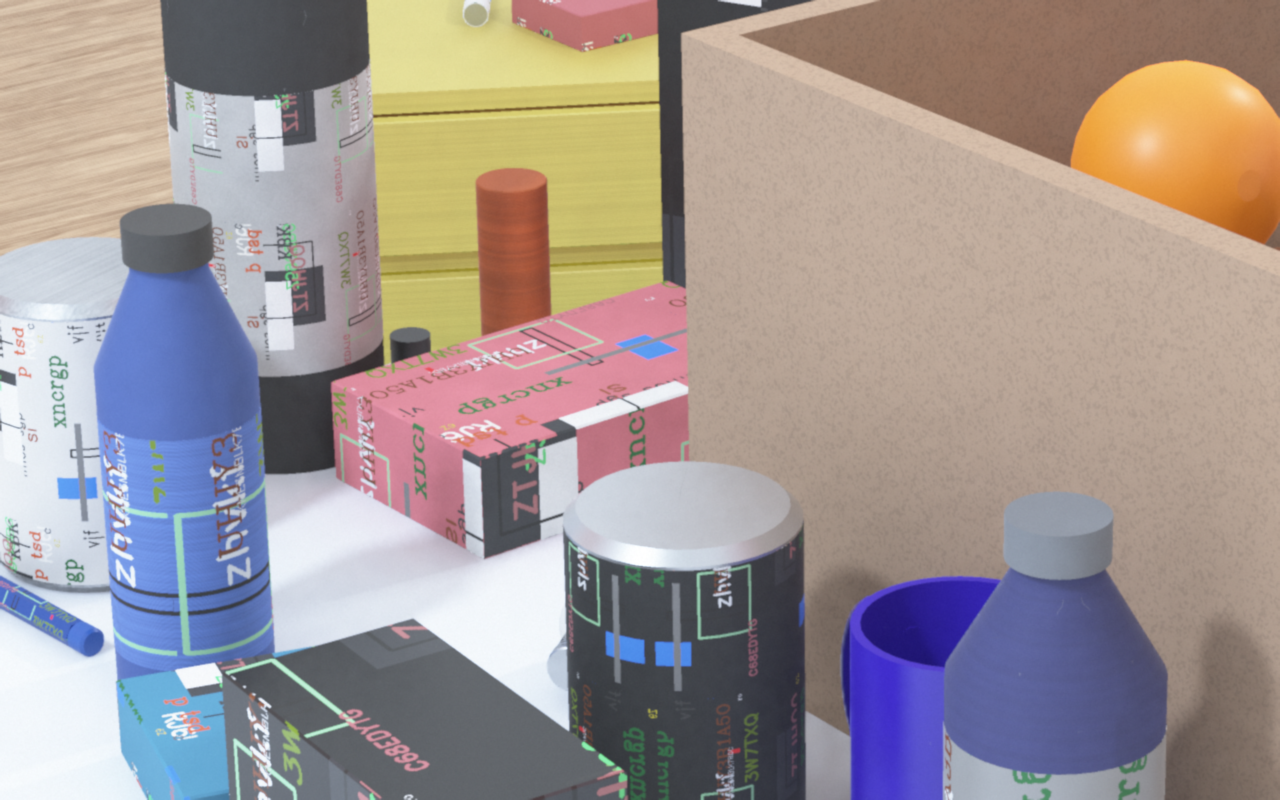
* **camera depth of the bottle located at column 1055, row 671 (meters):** 1.18
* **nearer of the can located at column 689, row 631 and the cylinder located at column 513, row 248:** can
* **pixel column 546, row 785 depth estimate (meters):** 1.21
